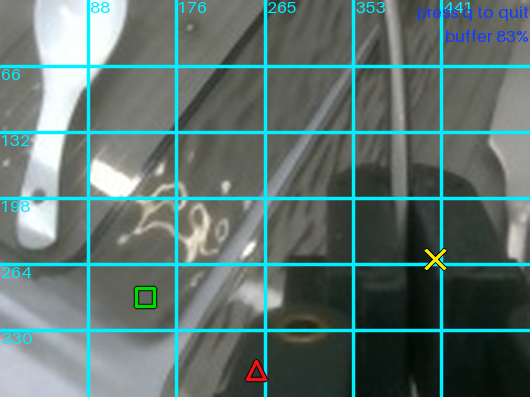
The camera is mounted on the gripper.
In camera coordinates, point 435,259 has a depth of 76 mm.
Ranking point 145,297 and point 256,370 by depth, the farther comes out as point 145,297.
